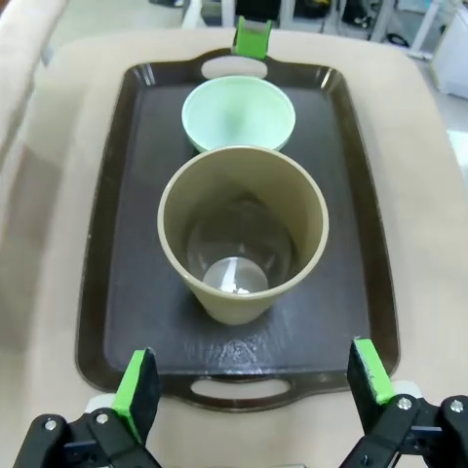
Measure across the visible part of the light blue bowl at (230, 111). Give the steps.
Physical size ~ 11.7 cm
Edges: (181, 114), (293, 112)
Size in the image = sqrt((293 - 181)**2 + (114 - 112)**2) = 112 px
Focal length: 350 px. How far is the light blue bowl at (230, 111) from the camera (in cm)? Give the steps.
Depth = focal length * physical size / size in the image = 350 * 11.7 / 112 = 36.6 cm
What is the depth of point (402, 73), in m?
0.48
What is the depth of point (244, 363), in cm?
30.6
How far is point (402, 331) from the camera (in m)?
0.32
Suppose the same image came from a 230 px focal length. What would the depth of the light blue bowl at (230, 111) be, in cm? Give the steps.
Depth = focal length * physical size / size in the image = 230 * 11.7 / 112 = 24.0 cm
